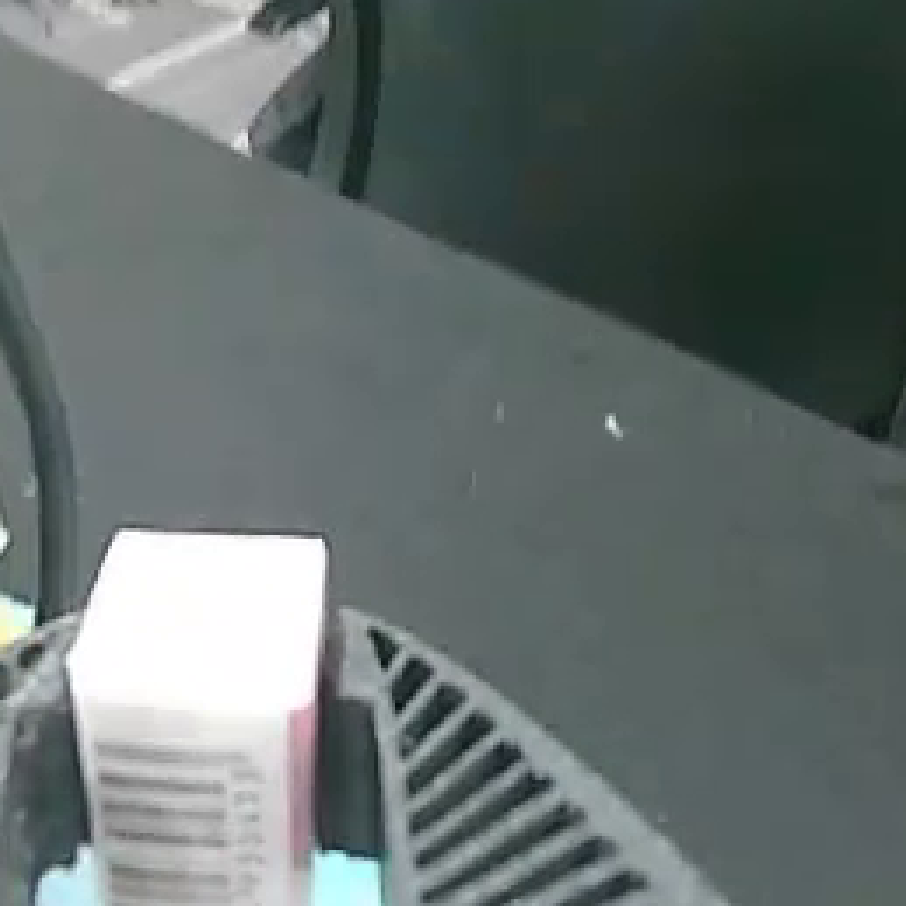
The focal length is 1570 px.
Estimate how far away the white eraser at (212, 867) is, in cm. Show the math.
Actual size ≈ 1.7 cm
Edge pixels: (98, 865), (308, 869)
Size in pixels = √((308 - 98)² + (869 - 865)²) = 210 px
Distance = focal length × actual size / size in pixels = 1570 × 1.7 / 210 = 12.7 cm
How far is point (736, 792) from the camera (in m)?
0.398
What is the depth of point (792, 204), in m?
0.687
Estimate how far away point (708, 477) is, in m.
0.484
